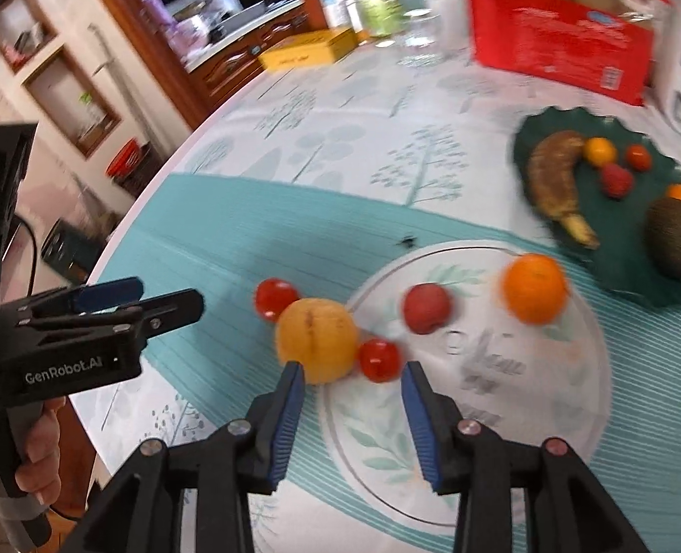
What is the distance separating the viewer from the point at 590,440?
12.1 cm

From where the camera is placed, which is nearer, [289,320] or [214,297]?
[289,320]

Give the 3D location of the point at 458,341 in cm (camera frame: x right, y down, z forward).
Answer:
(7.6, 4.2, 18.3)

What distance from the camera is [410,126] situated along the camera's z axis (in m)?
0.301

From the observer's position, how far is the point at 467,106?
29.9 cm

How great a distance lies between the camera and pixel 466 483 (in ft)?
0.193

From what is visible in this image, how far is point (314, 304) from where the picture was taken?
0.170 meters

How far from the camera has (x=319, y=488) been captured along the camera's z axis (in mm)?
161

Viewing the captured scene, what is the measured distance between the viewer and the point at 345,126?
0.332 metres

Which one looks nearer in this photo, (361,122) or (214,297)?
(214,297)

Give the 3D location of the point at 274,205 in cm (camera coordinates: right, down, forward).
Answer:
(-6.7, -7.1, 29.5)

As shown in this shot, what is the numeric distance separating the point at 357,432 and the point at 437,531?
86 millimetres

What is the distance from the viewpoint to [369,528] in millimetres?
139

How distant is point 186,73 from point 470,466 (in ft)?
4.595

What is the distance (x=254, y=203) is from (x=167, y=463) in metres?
0.281

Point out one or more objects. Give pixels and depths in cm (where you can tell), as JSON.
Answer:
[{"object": "avocado", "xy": [677, 237]}, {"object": "red fruit", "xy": [427, 307], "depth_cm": 17.2}, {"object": "white leaf-print plate", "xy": [575, 396], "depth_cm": 13.9}, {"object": "green leaf-shaped dish", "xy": [526, 137], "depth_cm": 21.9}, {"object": "small tomato", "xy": [379, 359], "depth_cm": 17.2}, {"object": "brown banana", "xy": [555, 177], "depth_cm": 16.9}]

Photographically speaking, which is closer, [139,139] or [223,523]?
[223,523]

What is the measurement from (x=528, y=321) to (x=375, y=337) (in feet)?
0.335
